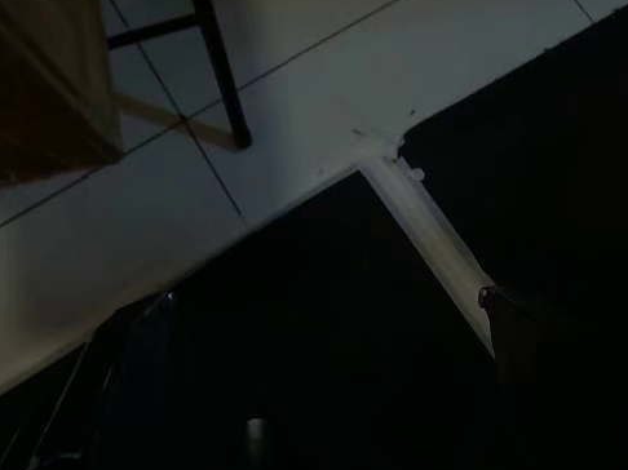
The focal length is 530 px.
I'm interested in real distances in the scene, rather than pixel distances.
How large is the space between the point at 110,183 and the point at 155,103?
137mm

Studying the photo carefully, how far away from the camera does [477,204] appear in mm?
741

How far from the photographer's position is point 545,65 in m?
0.79

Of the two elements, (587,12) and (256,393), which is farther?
(587,12)

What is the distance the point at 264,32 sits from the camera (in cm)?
78.8

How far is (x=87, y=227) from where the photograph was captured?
2.380 ft

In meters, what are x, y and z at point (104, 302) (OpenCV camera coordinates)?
(-0.293, 0.095, 0.710)

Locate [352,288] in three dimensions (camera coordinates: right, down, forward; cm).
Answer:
(5.2, 7.4, 71.8)

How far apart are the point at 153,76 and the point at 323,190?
1.021 feet

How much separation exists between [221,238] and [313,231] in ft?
0.43

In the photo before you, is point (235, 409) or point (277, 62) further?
point (277, 62)

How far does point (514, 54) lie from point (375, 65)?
0.686 ft

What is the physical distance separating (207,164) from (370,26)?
0.33m

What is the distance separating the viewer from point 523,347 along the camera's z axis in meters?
0.10

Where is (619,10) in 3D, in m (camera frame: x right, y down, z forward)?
(0.463, -0.341, 0.805)

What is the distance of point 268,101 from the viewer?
764 millimetres

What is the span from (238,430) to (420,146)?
0.47m

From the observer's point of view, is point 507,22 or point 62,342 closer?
point 62,342

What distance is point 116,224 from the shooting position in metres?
0.73

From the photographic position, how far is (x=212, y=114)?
2.489 ft

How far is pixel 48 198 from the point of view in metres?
0.73
